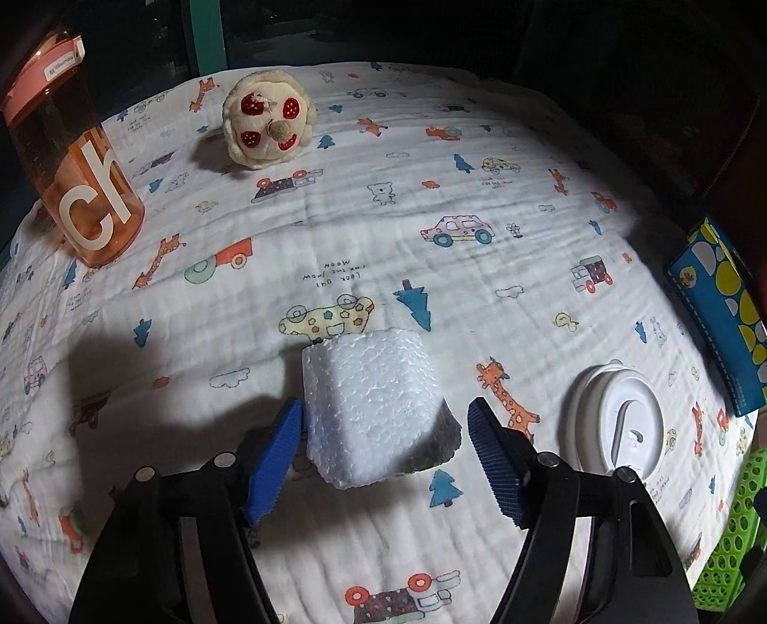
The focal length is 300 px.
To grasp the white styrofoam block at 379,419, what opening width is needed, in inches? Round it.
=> Something like 2 inches.
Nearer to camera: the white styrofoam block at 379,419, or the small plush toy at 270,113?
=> The white styrofoam block is in front.
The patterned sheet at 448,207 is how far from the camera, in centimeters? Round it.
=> The patterned sheet at 448,207 sits about 20 centimeters away.
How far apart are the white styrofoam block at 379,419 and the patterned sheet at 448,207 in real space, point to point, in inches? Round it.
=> That's roughly 6 inches.
